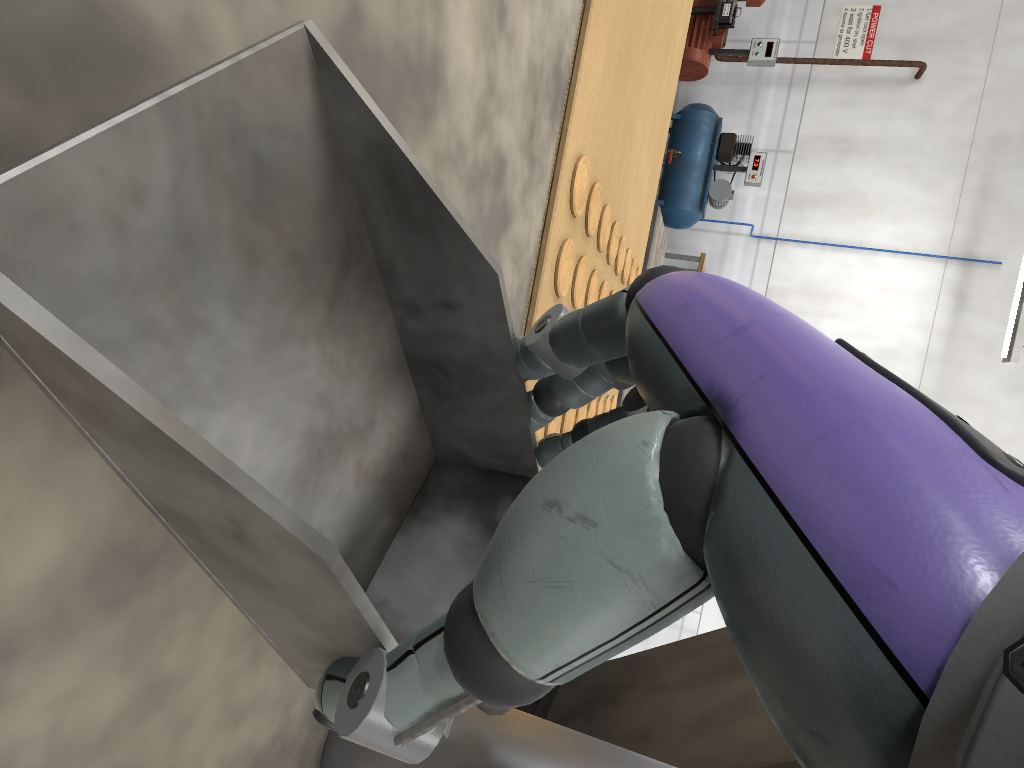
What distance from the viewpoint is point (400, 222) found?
0.159 metres

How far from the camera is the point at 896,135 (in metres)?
5.318

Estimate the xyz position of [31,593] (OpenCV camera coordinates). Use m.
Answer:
(-0.113, 0.049, 0.142)

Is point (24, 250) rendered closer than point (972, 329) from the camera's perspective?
Yes

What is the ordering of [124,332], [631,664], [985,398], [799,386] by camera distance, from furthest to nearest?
[985,398] > [631,664] > [124,332] > [799,386]

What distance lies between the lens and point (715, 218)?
575.3 cm

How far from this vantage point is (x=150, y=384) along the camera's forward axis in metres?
0.108

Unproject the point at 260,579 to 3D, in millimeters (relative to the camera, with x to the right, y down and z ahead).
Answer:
(-50, 39, 121)

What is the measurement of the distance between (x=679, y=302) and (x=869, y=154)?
6472 millimetres

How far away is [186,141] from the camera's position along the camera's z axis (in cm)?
10.7

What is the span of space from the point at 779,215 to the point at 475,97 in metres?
5.999

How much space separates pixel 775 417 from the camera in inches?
2.91

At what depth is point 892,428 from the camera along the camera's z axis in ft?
0.220

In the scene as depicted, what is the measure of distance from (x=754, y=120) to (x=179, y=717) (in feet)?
21.299

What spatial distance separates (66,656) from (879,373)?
19.3cm

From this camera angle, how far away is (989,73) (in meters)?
5.117

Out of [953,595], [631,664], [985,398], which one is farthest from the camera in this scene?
[985,398]

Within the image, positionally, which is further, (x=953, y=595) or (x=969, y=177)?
(x=969, y=177)

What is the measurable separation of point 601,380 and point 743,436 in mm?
109

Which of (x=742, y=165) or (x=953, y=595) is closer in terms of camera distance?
(x=953, y=595)

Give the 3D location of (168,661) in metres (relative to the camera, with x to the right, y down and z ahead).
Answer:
(-0.106, 0.086, 0.187)

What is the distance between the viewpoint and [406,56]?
0.249 meters

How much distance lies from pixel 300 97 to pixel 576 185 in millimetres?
423
